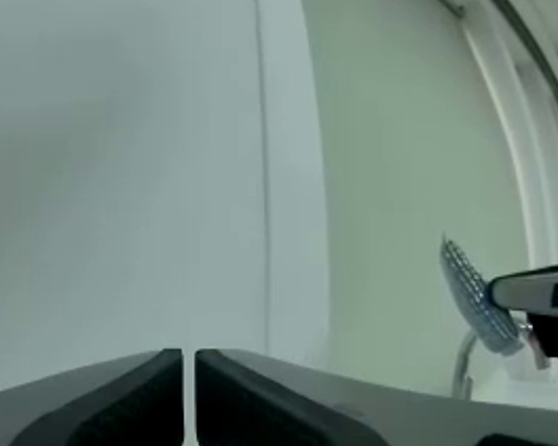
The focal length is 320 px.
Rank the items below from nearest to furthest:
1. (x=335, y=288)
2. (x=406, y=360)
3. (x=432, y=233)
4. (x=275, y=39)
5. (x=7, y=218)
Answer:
(x=7, y=218), (x=275, y=39), (x=335, y=288), (x=406, y=360), (x=432, y=233)

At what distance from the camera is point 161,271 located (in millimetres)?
286

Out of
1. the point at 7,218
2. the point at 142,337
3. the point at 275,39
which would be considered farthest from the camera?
the point at 275,39

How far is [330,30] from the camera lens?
2.494 feet

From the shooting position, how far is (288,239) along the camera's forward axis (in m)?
0.383

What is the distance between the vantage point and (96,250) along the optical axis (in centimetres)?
25.0

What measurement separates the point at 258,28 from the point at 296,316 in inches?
15.05

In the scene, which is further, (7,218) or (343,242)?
(343,242)

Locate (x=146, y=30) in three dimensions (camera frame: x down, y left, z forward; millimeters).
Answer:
(-222, 140, 303)

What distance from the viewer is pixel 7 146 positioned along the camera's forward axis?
206 millimetres

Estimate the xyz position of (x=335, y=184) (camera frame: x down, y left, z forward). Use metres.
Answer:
(-0.071, -0.108, 0.626)

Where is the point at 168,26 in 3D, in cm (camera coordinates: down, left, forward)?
(-23.5, 12.0, 32.1)

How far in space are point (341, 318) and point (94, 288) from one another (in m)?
0.450

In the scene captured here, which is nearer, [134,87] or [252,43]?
[134,87]

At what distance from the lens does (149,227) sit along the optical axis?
0.283 m

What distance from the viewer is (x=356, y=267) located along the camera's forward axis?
24.72 inches

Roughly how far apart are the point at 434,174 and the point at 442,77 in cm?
53.4

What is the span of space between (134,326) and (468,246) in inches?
42.13

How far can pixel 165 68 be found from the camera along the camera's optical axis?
312 millimetres

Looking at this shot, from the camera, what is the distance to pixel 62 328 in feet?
0.735

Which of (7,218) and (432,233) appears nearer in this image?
(7,218)

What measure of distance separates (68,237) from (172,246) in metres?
0.099

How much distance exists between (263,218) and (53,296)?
231mm
